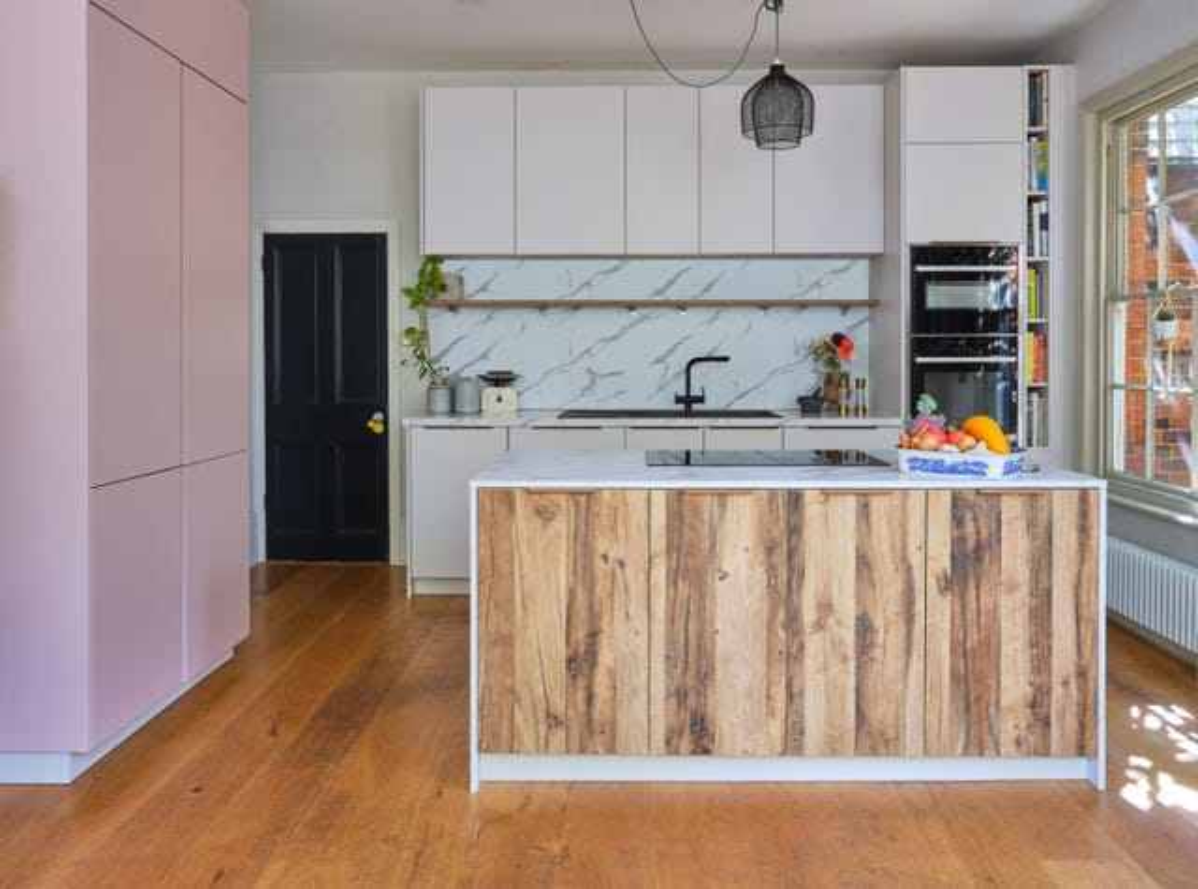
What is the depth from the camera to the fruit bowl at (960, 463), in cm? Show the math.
Opposite edges: (896, 458), (1025, 466)
Actual size across the view ~ 34.9 cm
Apparent size = sqrt((1025 - 896)**2 + (466 - 458)**2) = 129 px
Focal length ~ 1120 px
Depth = focal length * actual size / apparent size = 1120 * 34.9 / 129 = 303.0 cm
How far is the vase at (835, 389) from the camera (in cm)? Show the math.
Opposite edges: (836, 369), (835, 414)
Actual size across the view ~ 24.2 cm
Apparent size = sqrt((836 - 835)**2 + (414 - 369)**2) = 45 px
Depth = focal length * actual size / apparent size = 1120 * 24.2 / 45 = 602.3 cm
